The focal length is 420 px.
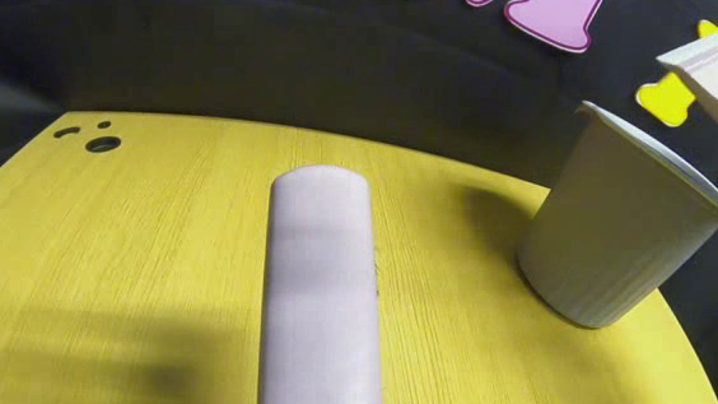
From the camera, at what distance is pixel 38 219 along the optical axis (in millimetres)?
347

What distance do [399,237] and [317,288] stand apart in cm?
35.9

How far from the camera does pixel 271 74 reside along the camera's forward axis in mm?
559

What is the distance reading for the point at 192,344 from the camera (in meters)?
0.275

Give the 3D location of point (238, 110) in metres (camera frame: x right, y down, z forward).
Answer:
(-0.179, -0.170, 0.607)

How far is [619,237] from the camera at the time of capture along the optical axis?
37.1 centimetres

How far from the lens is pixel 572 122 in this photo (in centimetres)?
60.2

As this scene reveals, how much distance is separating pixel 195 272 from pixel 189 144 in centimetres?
27.4

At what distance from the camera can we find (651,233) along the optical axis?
33.7 centimetres

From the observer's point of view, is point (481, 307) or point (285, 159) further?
point (285, 159)

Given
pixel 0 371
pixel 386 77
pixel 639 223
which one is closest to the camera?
pixel 0 371

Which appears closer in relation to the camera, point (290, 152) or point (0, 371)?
point (0, 371)

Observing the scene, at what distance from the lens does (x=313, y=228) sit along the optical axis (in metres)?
0.132

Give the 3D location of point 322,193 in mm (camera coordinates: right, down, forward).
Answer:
(-12, -4, 143)

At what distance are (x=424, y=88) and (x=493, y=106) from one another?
110mm

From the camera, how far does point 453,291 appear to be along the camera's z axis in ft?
1.367

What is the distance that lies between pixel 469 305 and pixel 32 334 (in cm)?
41.7
